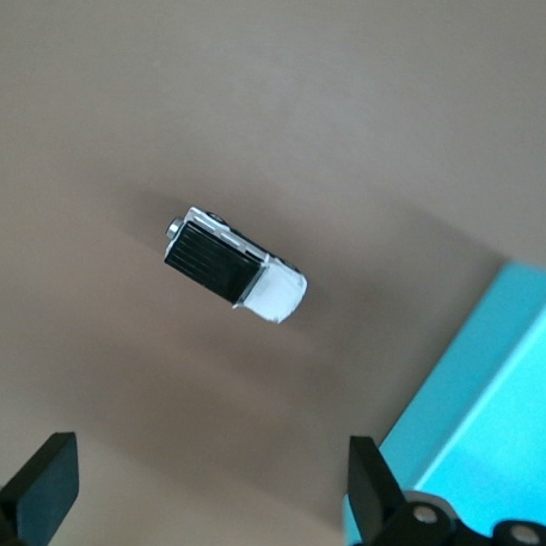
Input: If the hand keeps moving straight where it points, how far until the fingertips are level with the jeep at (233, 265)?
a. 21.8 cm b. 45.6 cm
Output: a
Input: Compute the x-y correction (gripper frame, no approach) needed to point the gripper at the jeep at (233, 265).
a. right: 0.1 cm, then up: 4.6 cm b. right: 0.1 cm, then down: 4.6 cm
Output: a
